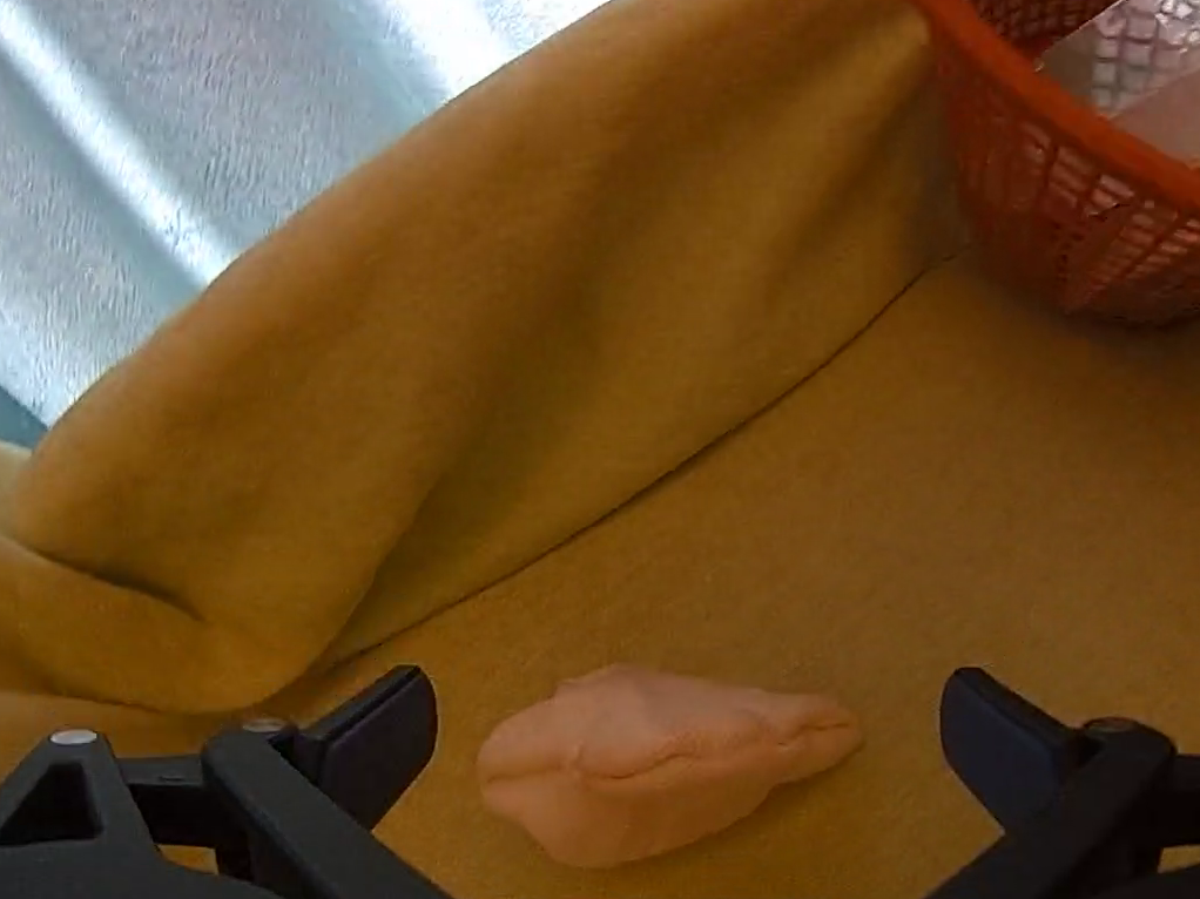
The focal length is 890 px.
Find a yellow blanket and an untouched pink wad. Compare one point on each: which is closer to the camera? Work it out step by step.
Yellow blanket: pixel (1065, 541), depth ~ 27.4 cm
Untouched pink wad: pixel (665, 776), depth ~ 21.0 cm
Compare the depths: 21.0 < 27.4
Answer: untouched pink wad
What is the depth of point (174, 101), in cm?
29.6
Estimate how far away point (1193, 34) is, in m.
0.217
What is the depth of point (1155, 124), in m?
0.232
